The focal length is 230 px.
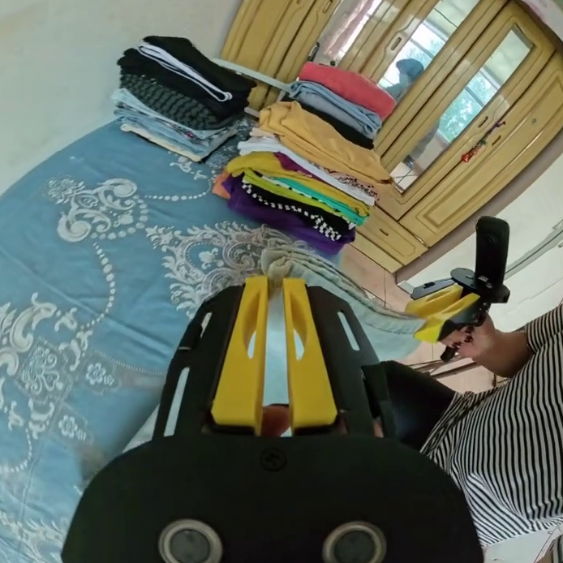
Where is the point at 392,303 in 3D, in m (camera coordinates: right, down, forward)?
(1.329, 0.258, 2.538)

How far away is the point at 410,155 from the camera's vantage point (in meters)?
1.771

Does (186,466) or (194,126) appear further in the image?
(194,126)

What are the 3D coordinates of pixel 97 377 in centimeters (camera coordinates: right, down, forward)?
(-49.5, 25.7, 45.5)

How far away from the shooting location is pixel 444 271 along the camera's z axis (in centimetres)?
241.1

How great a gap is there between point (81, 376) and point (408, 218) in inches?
111.02

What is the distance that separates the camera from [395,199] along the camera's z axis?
2.076 meters

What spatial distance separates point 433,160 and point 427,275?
142.1cm

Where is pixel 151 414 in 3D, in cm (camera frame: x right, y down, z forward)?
(-34.3, 35.1, 47.6)

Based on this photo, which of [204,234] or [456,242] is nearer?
[204,234]

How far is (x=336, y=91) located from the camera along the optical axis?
1019mm

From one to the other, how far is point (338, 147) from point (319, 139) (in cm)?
10.2

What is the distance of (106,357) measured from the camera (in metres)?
0.493

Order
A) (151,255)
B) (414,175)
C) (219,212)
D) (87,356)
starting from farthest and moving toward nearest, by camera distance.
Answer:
(414,175) > (219,212) > (151,255) > (87,356)

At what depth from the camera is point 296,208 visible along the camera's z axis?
95.0 centimetres

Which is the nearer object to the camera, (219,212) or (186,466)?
(186,466)

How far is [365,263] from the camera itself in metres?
2.745

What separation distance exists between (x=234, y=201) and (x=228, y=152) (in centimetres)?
49.9

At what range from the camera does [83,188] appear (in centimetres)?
67.8

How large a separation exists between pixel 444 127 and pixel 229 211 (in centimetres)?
209.3

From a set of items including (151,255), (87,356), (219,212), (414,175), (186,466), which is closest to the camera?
(186,466)

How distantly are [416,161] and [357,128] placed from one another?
1091 mm

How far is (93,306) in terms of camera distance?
1.758 ft
